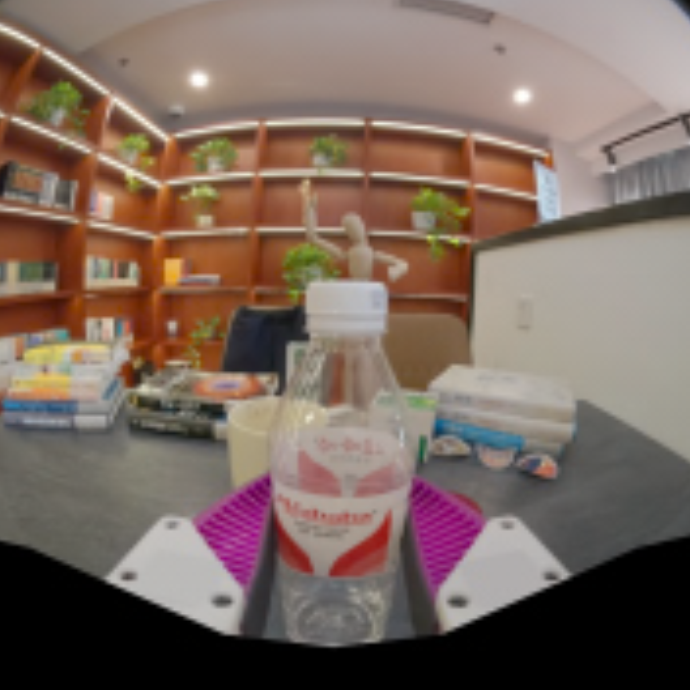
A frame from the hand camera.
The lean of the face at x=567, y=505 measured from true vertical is 90°.
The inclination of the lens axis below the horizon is 10°.
